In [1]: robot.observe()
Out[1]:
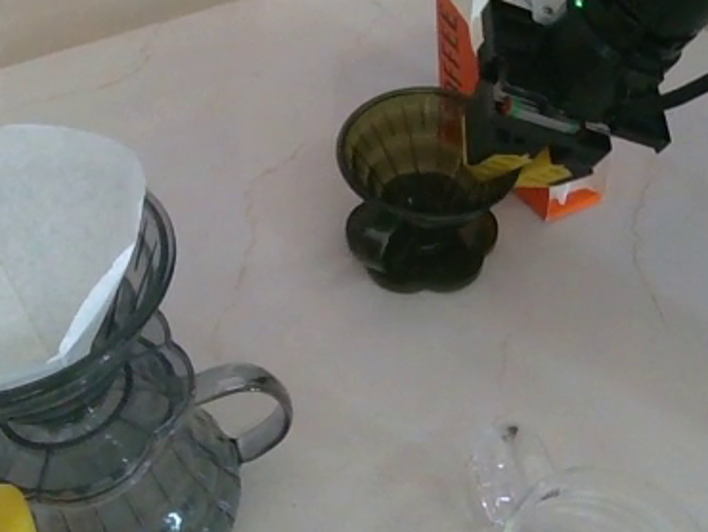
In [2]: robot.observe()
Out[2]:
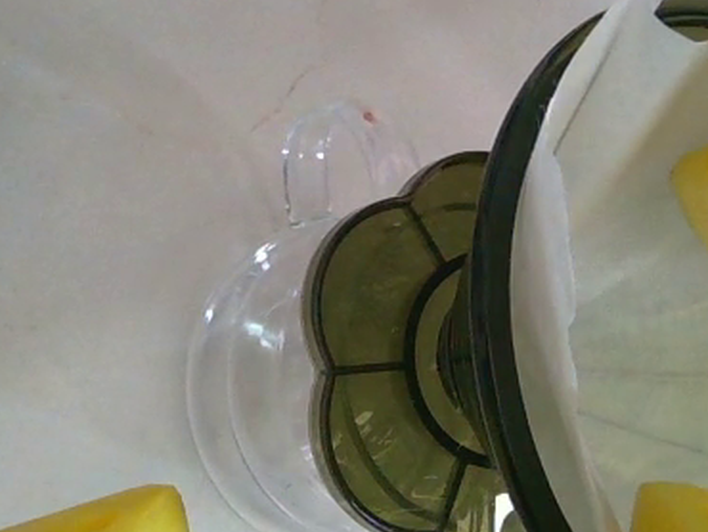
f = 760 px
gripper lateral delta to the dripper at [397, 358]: 0.002 meters to the left
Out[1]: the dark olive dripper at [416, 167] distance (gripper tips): 0.394 meters
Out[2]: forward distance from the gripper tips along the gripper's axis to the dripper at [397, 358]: 0.065 meters
